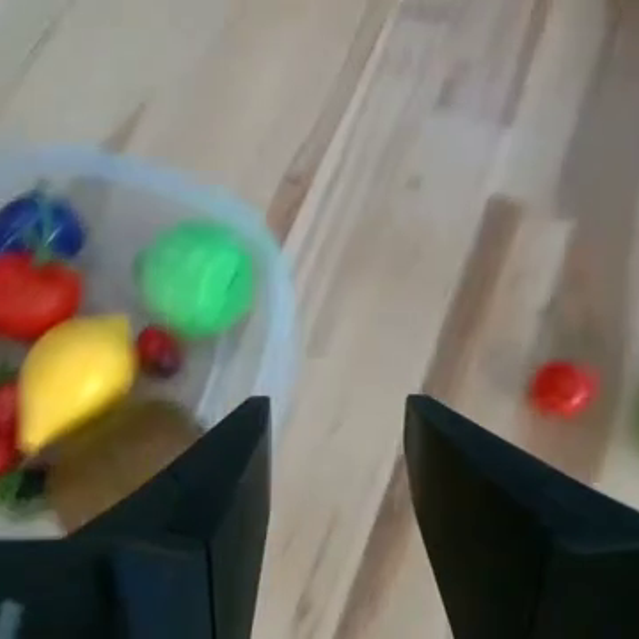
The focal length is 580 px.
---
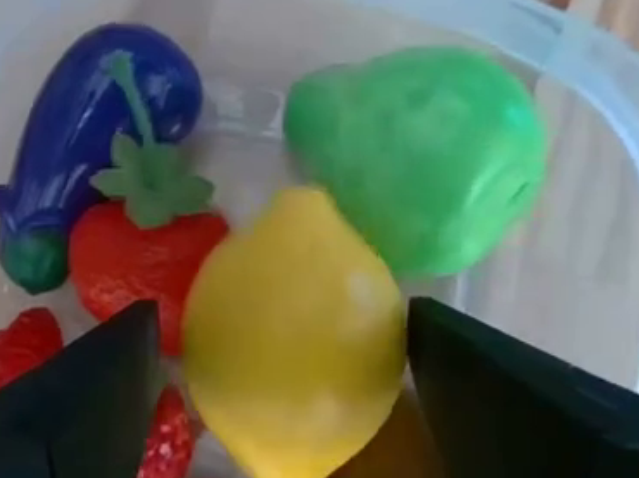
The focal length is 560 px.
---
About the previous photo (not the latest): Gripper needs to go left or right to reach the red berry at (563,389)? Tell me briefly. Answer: Going by the photo, right.
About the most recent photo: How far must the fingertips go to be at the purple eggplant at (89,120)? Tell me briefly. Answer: Roughly 6.2 cm.
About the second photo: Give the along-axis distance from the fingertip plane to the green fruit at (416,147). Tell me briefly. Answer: Approximately 1.1 cm.
